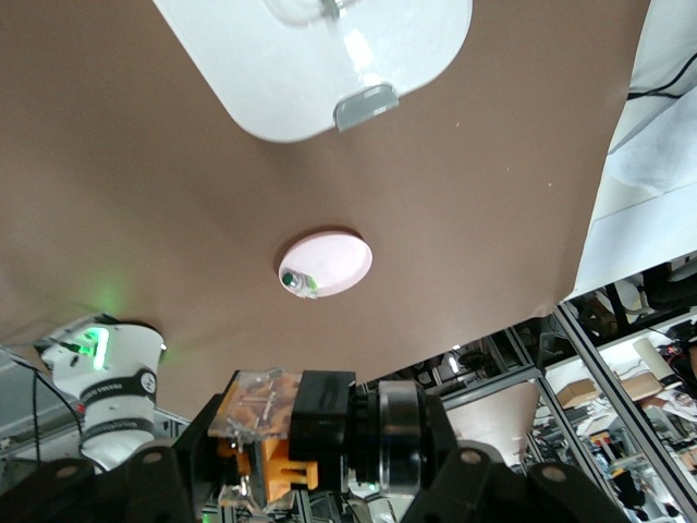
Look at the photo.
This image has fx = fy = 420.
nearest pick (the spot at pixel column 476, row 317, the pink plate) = The pink plate
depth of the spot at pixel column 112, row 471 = 0.110 m
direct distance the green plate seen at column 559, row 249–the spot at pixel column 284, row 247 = Not in frame
